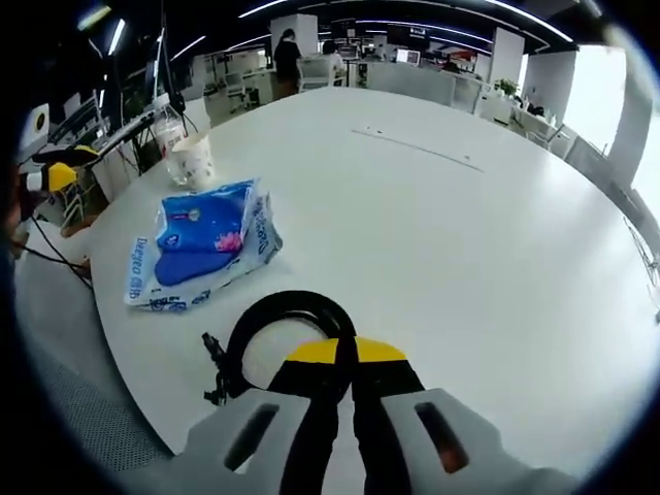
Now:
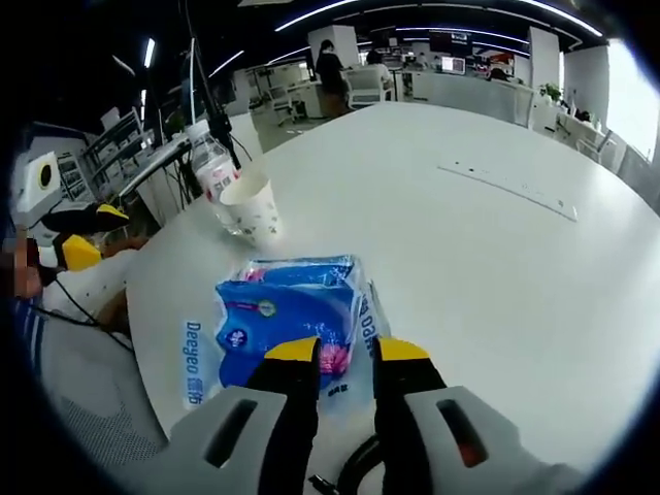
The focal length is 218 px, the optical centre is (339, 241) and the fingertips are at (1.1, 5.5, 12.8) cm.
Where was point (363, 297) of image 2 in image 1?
[258, 199]
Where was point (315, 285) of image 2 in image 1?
[227, 192]
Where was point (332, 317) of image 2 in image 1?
[236, 213]
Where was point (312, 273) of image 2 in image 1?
[228, 189]
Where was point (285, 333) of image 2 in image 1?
[205, 232]
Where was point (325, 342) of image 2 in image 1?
[227, 232]
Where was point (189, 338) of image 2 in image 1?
[137, 248]
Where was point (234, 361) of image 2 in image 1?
[168, 258]
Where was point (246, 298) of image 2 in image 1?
[181, 209]
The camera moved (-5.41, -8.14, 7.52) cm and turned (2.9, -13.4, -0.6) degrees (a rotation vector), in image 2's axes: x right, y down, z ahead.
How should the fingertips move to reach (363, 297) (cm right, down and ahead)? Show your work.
Match in image 1: (258, 199)
Lens distortion: small
Without the rotation = (258, 199) rotated by (-2.9, 13.4, 0.6) degrees = (313, 212)
Disparity in y = 212 - 297 = -85 px
Pixels from centre = 212 - 241 = -29 px
Depth = (focal length * move down - pixels from centre * move ahead) / disparity = (218 * (-8.14) - (-29) * 7.52) / (-85) = (-1774.52 - (-218.08)) / (-85) = -1556.44 / (-85) = 18.3 cm
Right of the camera: about 2.1 cm
Down from the camera: about 4.8 cm
From the fingertips = (right, down, depth) - fingertips = (2.1, 4.8, 18.3) - (1.1, 5.5, 12.8) = (1.0, -0.7, 5.5) cm
Between the fingers? no
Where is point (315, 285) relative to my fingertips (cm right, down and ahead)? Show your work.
Match in image 1: (227, 192)
Lens distortion: too large to triangulate
Depth: about 17.8 cm
Right of the camera = (x - centre x) * depth / focal length = (315 - 339) * 17.8 / 218 = -2.0 cm
Down from the camera = (y - centre y) * depth / focal length = (285 - 241) * 17.8 / 218 = 3.6 cm
From the fingertips = (right, down, depth) - fingertips = (-2.0, 3.6, 17.8) - (1.1, 5.5, 12.8) = (-3.1, -1.9, 5.0) cm
Between the fingers? no
